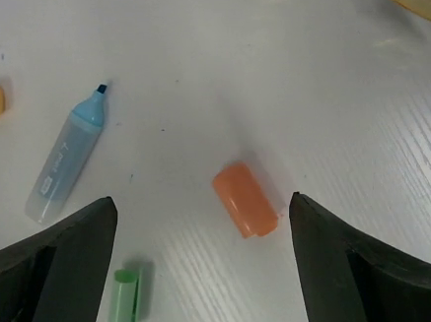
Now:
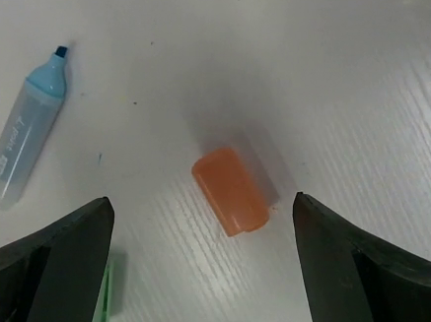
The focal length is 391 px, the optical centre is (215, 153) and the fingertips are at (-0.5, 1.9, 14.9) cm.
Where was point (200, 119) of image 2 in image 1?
[218, 143]
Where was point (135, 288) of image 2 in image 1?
[161, 293]
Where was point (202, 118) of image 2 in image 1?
[220, 142]
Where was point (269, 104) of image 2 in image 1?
[275, 128]
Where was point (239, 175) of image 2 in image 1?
[251, 186]
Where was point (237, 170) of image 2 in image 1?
[250, 182]
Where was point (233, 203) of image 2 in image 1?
[246, 210]
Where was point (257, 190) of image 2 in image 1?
[267, 199]
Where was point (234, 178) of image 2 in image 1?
[247, 188]
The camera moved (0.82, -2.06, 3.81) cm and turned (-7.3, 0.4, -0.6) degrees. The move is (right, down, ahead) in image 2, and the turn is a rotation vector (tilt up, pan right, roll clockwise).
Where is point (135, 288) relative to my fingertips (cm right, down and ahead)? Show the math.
Same point in image 1: (161, 293)
Lens distortion: small
Without the rotation = (161, 293) rotated by (7.3, -0.4, 0.6) degrees = (159, 239)
Disparity in y = 239 - 288 = -49 px
Pixels from centre = 239 - 153 = 86 px
Depth = (focal length × move down - pixels from centre × move ahead) / disparity = (391 × (-2.06) - 86 × 3.81) / (-49) = (-805.46 - 327.66) / (-49) = -1133.12 / (-49) = 23.1 cm
Right of the camera = (x - centre x) × depth / focal length = (135 - 215) × 23.1 / 391 = -4.7 cm
Down from the camera = (y - centre y) × depth / focal length = (288 - 153) × 23.1 / 391 = 8.0 cm
Offset = (right, down, depth) - fingertips = (-4.7, 8.0, 23.1) - (-0.5, 1.9, 14.9) = (-4.2, 6.1, 8.2) cm
Between the fingers? no
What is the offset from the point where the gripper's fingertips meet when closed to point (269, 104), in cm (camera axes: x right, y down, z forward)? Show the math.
Same point in image 1: (275, 128)
Lens distortion: small
Without the rotation = (275, 128) rotated by (7.3, -0.4, 0.6) degrees = (274, 78)
Disparity in y = 78 - 104 = -26 px
Pixels from centre = 78 - 153 = -75 px
Depth = (focal length × move down - pixels from centre × move ahead) / disparity = (391 × (-2.06) - (-75) × 3.81) / (-26) = (-805.46 - (-285.75)) / (-26) = -519.71 / (-26) = 20.0 cm
Right of the camera = (x - centre x) × depth / focal length = (269 - 215) × 20.0 / 391 = 2.8 cm
Down from the camera = (y - centre y) × depth / focal length = (104 - 153) × 20.0 / 391 = -2.5 cm
Offset = (right, down, depth) - fingertips = (2.8, -2.5, 20.0) - (-0.5, 1.9, 14.9) = (3.3, -4.4, 5.1) cm
Between the fingers? no
